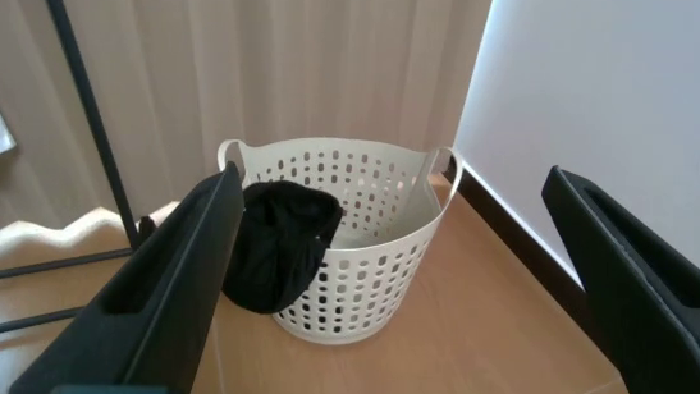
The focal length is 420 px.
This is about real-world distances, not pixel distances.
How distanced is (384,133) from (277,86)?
39.1 cm

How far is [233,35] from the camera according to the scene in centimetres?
96.6

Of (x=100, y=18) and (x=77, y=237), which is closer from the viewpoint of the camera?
(x=100, y=18)

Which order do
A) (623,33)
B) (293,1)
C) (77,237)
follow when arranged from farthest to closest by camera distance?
(77,237) → (293,1) → (623,33)

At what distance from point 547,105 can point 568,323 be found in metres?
0.543

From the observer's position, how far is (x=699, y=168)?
719 millimetres

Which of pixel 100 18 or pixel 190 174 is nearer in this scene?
pixel 100 18

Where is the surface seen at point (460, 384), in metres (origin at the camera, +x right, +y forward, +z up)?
(0.232, 0.863, -0.394)

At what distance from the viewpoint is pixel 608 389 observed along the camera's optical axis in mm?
879

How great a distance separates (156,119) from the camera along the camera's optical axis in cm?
106.0

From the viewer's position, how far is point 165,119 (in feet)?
3.463

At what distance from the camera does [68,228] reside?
1118 mm

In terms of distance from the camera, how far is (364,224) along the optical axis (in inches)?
43.56

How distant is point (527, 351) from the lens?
0.942m

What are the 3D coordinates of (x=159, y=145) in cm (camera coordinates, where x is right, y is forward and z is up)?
(-49.6, 110.1, 13.5)

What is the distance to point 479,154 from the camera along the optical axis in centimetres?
130.5

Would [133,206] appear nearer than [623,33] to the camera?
No

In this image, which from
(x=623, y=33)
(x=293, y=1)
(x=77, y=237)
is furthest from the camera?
(x=77, y=237)

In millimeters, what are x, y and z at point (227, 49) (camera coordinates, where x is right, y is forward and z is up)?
(-283, 975, 343)

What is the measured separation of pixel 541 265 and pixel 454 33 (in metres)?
0.681

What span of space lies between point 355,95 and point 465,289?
0.603m

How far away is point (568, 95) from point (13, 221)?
4.649 feet

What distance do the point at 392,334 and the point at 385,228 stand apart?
0.265 metres
